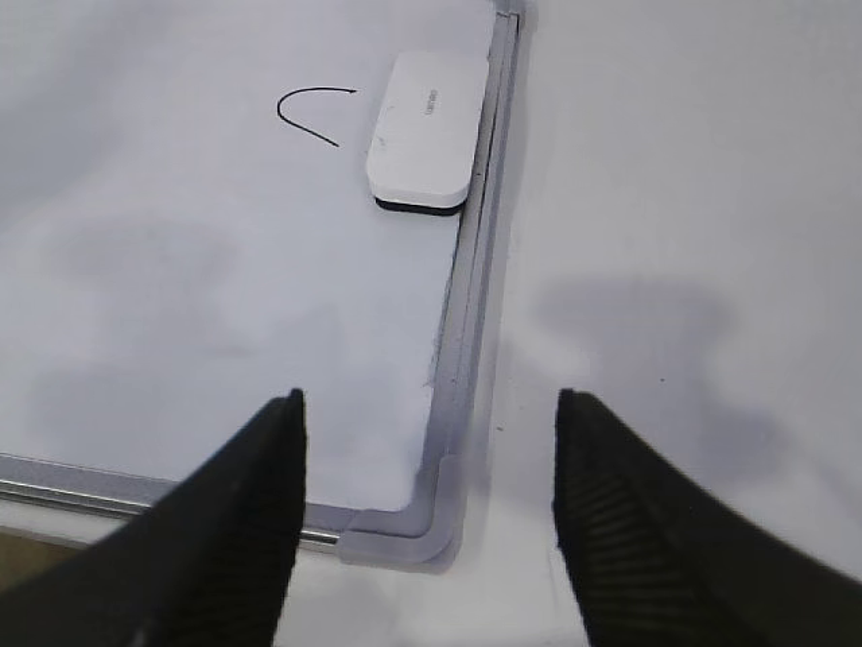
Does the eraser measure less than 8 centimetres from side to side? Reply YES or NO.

YES

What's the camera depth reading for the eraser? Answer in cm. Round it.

39

